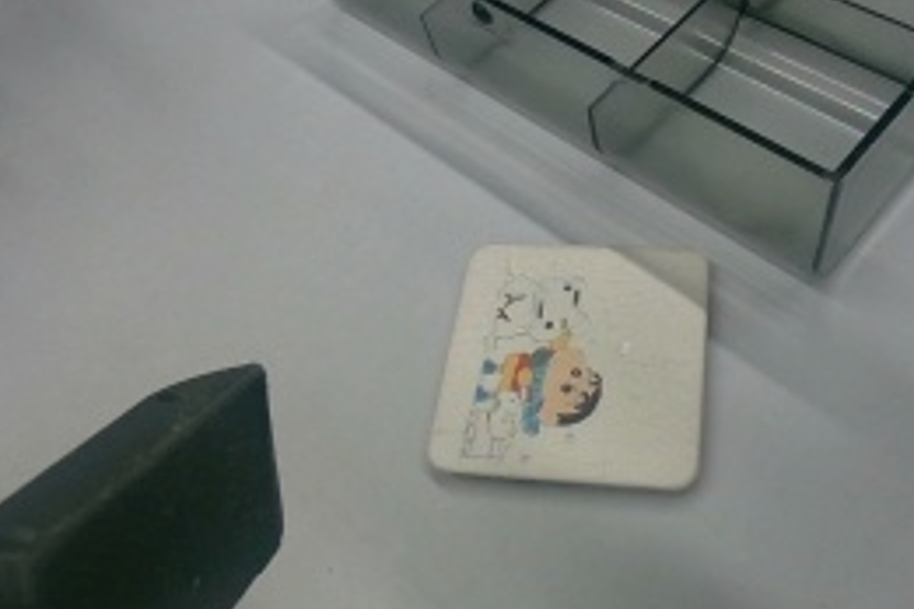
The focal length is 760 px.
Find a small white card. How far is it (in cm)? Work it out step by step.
Pixel: (576, 372)
Endpoints: (448, 354), (703, 373)
Span in pixels = √((703 − 448)² + (373 − 354)²) = 256 px
Physical span ≈ 5.7 cm
Distance from the camera = focal length × physical span / span in pixels = 760 × 5.7 / 256 = 16.9 cm
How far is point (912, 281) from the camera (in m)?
0.170
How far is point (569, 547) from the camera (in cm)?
15.4
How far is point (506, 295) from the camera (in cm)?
17.8
